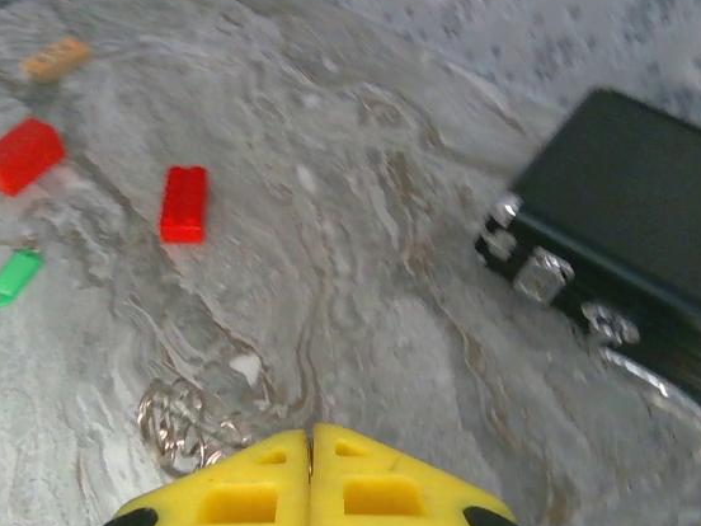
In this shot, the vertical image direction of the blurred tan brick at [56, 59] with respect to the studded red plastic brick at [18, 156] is up.
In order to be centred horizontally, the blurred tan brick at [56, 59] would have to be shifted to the right.
